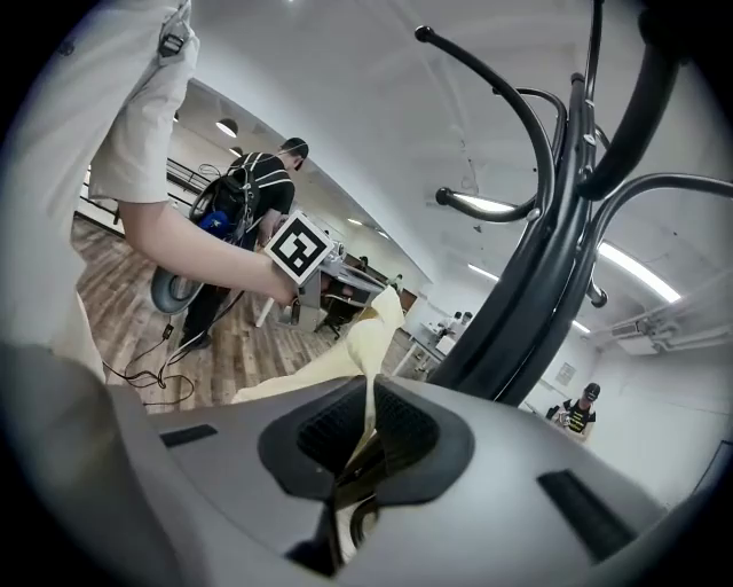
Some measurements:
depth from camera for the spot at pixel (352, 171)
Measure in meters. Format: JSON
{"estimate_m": 2.589}
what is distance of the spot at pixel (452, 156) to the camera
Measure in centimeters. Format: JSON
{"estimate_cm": 221.7}
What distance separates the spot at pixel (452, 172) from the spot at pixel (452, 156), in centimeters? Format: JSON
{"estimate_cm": 36.1}
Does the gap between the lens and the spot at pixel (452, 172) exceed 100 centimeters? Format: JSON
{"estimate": true}
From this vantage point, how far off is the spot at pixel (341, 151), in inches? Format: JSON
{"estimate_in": 91.6}
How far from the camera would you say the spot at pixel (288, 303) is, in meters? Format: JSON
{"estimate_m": 0.241}
